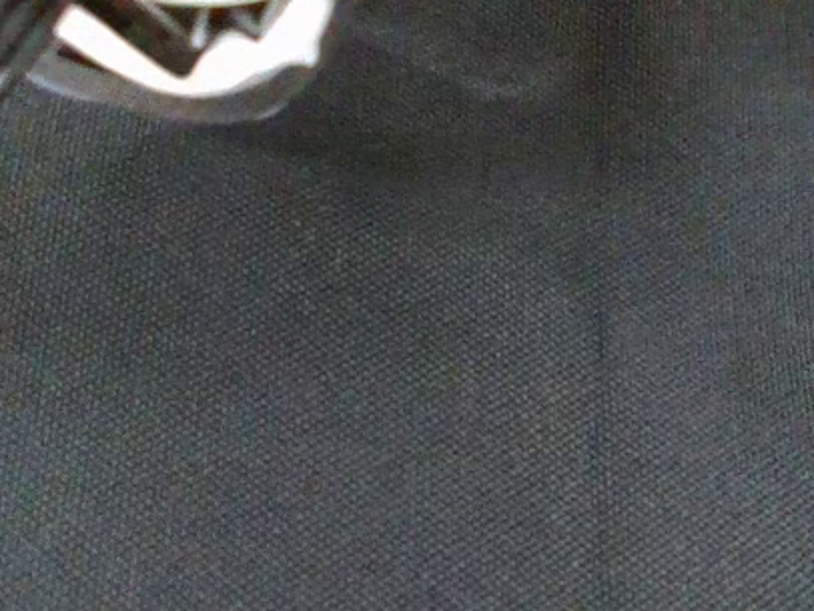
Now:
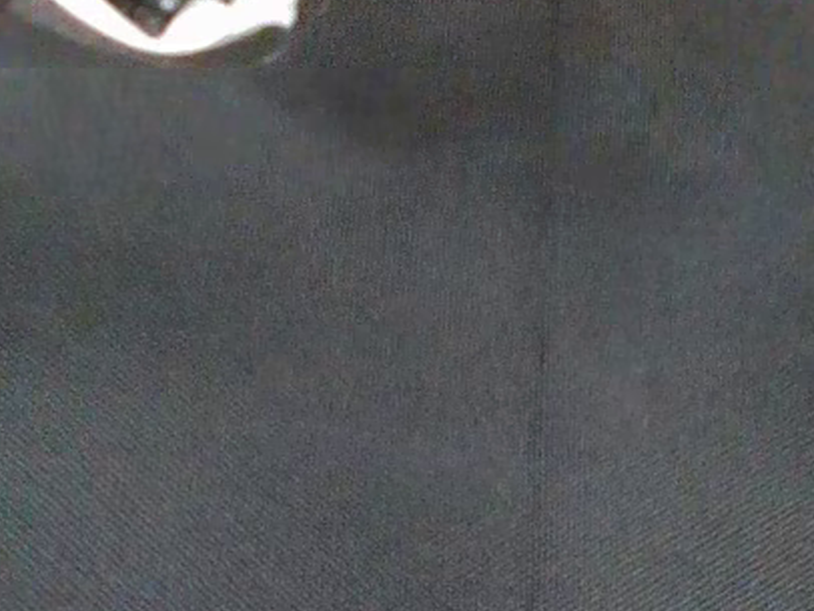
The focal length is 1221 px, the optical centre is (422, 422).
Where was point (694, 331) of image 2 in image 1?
[790, 311]
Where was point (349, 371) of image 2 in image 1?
[362, 374]
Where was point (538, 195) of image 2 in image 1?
[589, 148]
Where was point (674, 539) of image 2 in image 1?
[779, 575]
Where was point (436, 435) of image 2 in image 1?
[473, 452]
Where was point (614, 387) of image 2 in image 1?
[694, 384]
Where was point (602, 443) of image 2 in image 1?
[682, 455]
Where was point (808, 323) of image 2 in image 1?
out of view
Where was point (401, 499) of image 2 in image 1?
[433, 535]
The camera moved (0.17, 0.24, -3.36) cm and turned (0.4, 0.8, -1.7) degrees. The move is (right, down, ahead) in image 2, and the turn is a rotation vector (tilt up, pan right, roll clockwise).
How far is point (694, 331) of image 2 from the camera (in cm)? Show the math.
Same point in image 1: (790, 311)
Lens distortion: small
Without the rotation = (790, 311) rotated by (-0.4, -0.8, 1.7) degrees = (774, 331)
Parallax in x = 774 - 694 = 80 px
Pixels from centre = 774 - 422 = 352 px
Depth = (focal length * move right - pixels from centre * move ahead) / parallax = (1221 * 0.17 - 352 * (-3.36)) / 80 = (207.57 - (-1182.72)) / 80 = 1390.29 / 80 = 17.4 cm
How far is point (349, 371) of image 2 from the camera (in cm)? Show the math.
Same point in image 1: (362, 374)
Lens distortion: small
Without the rotation = (362, 374) rotated by (-0.4, -0.8, 1.7) degrees = (346, 380)
Parallax in y = 380 - 371 = 9 px, too small to triangulate
Depth by eye ≈ 16.3 cm
